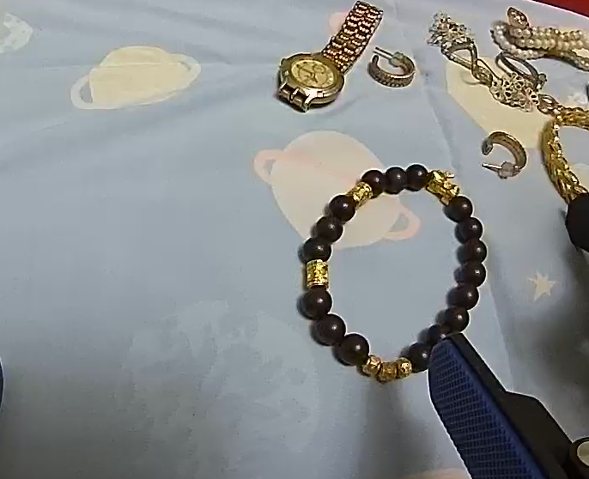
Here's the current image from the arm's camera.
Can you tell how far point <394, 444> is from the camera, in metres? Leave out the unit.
0.129

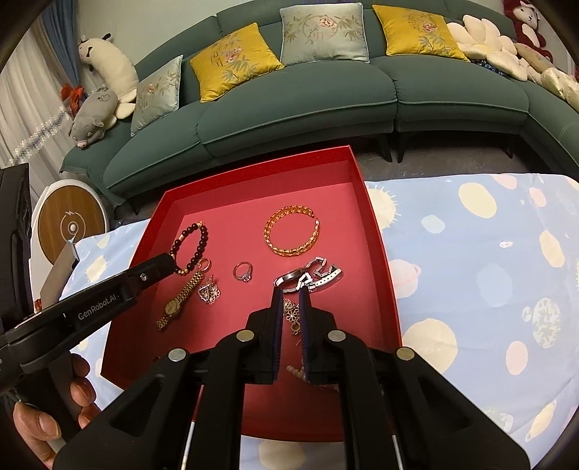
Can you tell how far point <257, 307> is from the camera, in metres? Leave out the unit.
0.184

